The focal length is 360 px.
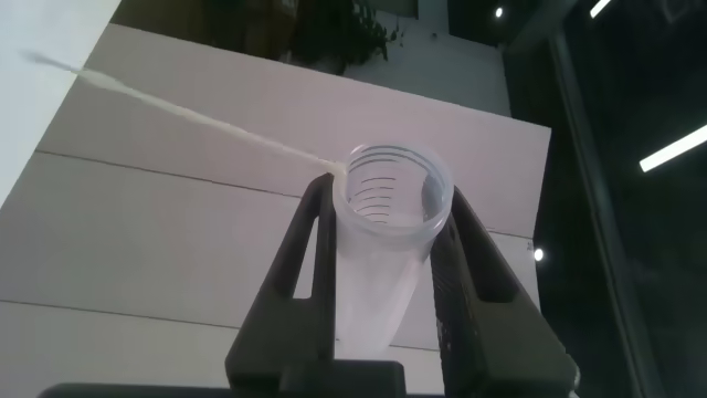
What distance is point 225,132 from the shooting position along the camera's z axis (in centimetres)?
107.6

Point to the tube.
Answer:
(389, 239)

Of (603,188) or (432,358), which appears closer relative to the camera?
(432,358)

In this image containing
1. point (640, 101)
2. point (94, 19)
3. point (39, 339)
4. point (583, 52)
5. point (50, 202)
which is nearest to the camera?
point (94, 19)

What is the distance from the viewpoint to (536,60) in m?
4.282

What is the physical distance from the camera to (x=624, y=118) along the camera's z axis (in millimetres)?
3352

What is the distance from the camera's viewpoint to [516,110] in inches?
166.93

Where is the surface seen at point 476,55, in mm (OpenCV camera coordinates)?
(1548, -1811, 4395)

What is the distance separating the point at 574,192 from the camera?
358.5 centimetres

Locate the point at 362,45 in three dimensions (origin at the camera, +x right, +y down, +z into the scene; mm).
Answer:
(125, -1644, 3746)

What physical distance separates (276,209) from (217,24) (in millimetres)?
2612

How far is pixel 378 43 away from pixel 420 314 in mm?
3458

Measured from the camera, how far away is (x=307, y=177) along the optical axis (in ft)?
3.661

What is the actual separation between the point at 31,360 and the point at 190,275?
34.1cm

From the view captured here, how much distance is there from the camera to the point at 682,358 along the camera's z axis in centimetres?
264.9

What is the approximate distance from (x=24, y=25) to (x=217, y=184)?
32.28 inches

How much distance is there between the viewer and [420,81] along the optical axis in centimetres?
402.3

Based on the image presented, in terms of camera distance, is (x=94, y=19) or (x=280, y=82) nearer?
(x=94, y=19)
